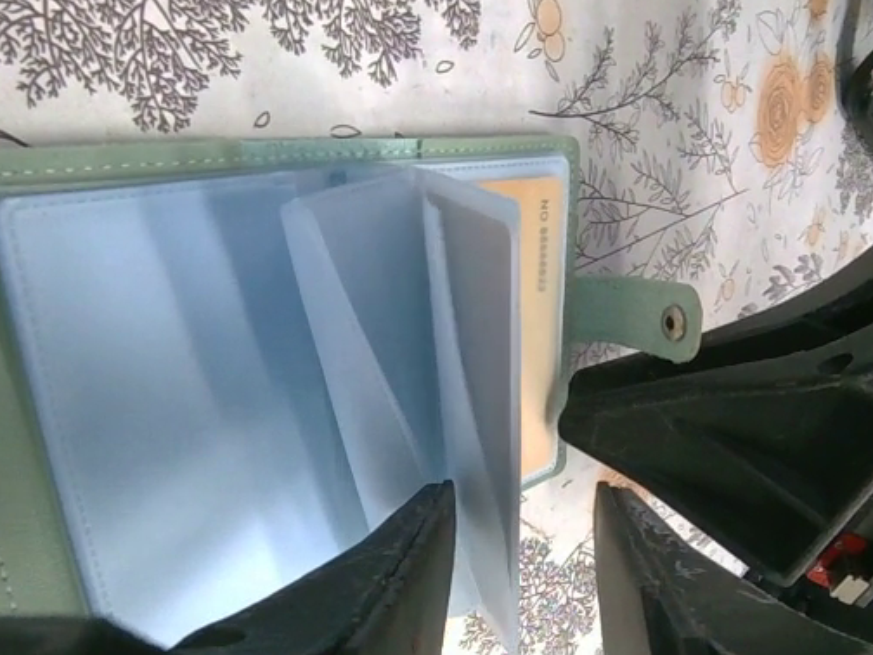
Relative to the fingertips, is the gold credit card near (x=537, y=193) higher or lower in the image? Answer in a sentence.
The gold credit card near (x=537, y=193) is higher in the image.
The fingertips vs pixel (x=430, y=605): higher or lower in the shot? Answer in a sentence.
The fingertips are higher in the shot.
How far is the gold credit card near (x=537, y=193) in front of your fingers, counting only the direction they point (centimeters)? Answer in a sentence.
Ignoring sideways offset, the gold credit card near (x=537, y=193) is ahead of the fingertips along the tool axis by 8.5 centimeters.
